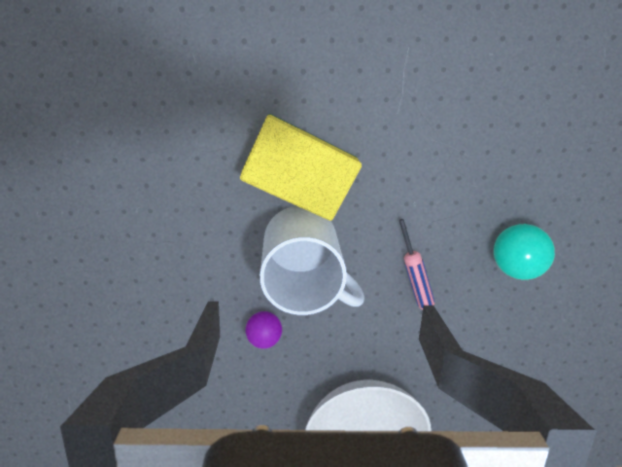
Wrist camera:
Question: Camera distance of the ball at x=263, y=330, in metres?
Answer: 0.482m.

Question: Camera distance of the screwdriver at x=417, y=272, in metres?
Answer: 0.488m.

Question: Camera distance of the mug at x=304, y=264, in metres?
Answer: 0.492m.

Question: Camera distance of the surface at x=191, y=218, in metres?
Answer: 0.471m.

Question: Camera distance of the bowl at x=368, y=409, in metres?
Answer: 0.571m.

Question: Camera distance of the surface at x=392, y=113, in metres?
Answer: 0.442m.

